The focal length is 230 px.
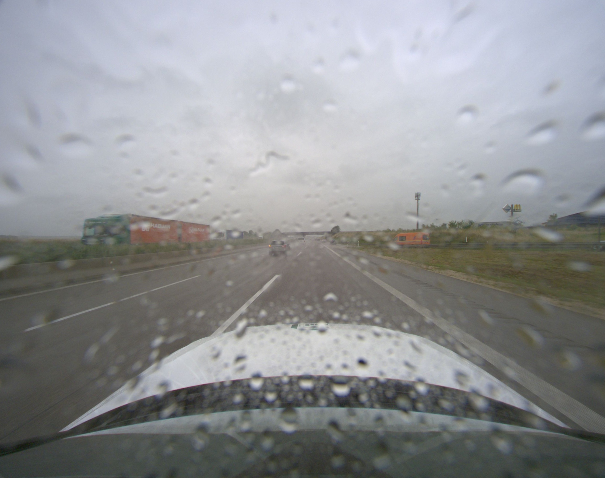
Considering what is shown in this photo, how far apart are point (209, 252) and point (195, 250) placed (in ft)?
7.41

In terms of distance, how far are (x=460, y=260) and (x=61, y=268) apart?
67.6ft

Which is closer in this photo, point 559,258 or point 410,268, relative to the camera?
point 410,268

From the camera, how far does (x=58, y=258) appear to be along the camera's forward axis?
9.33 m

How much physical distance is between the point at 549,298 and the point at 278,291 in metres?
6.85

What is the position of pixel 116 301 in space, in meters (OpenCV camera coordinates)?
(-4.92, 1.63, 5.85)

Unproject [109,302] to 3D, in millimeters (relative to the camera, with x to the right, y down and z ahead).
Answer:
(-4978, 1616, 5714)

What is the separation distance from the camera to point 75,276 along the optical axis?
9368 mm

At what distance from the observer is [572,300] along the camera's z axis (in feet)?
17.7

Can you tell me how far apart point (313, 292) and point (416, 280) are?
3.94m

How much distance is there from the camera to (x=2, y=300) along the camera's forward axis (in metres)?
6.26

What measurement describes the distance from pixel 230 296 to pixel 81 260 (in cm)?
854

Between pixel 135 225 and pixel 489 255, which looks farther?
pixel 135 225

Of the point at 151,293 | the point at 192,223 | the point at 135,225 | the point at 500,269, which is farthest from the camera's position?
the point at 192,223

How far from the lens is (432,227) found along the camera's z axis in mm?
52861

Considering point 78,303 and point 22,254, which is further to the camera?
point 22,254

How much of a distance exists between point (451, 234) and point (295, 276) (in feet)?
134

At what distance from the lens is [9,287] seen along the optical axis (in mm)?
7315

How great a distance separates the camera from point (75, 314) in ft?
15.9

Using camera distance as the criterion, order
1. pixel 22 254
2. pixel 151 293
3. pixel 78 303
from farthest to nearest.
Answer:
pixel 22 254, pixel 151 293, pixel 78 303

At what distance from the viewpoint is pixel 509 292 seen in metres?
6.22

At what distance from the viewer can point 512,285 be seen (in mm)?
6966

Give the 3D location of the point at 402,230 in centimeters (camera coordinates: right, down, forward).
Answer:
(2610, -199, 6203)
